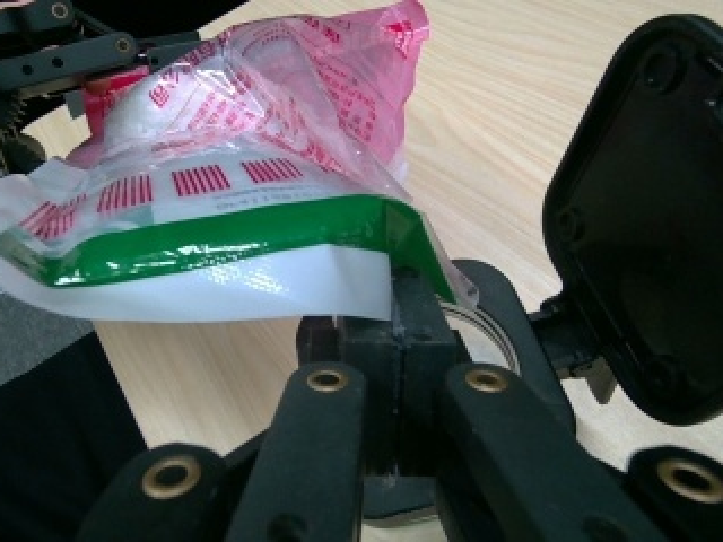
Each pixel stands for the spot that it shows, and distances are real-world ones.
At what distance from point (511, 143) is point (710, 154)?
223mm

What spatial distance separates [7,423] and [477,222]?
1.193 feet

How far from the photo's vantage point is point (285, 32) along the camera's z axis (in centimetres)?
18.5

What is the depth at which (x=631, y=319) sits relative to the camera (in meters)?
0.129

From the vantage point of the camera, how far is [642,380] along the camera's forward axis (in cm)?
12.5

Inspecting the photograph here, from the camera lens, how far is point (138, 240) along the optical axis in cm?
9.4

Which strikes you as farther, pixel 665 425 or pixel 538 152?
pixel 538 152

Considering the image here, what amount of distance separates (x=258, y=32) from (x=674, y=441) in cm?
23.0

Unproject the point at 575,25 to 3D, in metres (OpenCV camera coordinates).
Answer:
(0.158, -0.182, 0.371)

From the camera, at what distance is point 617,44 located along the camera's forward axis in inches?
13.83

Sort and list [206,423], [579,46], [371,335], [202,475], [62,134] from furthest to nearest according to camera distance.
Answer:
[62,134], [579,46], [206,423], [371,335], [202,475]

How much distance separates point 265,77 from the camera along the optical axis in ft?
0.557

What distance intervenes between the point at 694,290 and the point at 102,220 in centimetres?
12.9

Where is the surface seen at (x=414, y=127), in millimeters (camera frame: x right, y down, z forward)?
(36, -98, 337)

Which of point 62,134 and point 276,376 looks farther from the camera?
point 62,134

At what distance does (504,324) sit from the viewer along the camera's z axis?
0.506ft

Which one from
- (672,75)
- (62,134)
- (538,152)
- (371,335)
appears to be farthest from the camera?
(62,134)

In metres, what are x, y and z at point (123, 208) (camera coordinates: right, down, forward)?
(-0.053, -0.014, 0.107)

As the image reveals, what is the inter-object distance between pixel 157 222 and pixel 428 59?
32.9 cm

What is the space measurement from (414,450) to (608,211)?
0.089m

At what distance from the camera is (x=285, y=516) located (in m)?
0.048

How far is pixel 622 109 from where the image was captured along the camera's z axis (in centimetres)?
12.1

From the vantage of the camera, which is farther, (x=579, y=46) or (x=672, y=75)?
(x=579, y=46)
